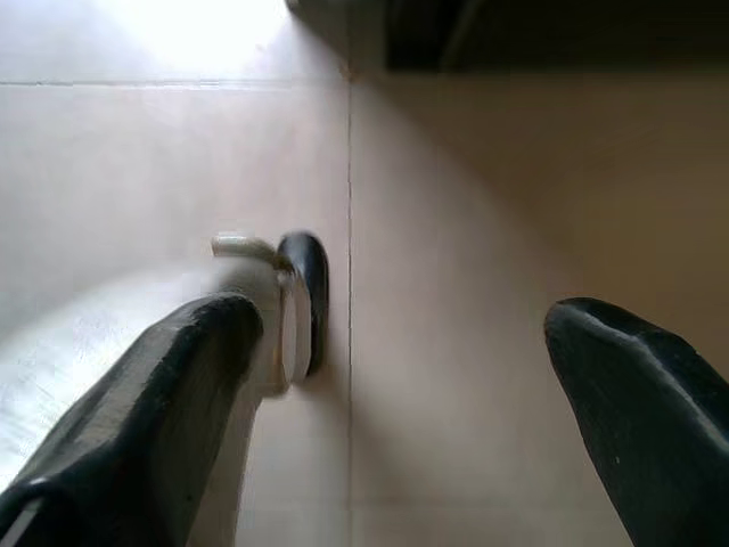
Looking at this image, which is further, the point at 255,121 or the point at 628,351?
the point at 255,121

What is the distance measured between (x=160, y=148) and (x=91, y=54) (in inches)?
6.36

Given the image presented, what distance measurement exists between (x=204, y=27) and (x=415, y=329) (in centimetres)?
51.5

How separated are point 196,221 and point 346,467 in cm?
41.1

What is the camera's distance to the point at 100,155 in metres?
0.64

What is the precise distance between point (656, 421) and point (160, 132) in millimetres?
696

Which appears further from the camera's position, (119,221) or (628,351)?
(119,221)

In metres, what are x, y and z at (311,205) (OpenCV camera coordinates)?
(-0.074, -0.090, 0.647)

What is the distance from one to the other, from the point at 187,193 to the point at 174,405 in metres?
0.63

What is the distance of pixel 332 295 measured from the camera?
65.4 centimetres

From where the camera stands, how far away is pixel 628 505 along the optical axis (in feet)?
0.24

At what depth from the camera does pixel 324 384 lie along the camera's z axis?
0.66 metres

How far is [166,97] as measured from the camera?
2.102ft

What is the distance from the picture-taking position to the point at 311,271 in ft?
2.00

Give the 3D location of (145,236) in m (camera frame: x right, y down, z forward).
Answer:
(-0.308, -0.047, 0.646)

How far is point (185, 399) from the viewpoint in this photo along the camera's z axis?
67 mm

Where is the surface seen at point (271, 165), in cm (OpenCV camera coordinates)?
(-13.0, -14.5, 64.4)

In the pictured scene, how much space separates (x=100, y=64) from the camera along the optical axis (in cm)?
64.0

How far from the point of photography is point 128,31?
2.095 feet

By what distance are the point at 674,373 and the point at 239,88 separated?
0.67 meters
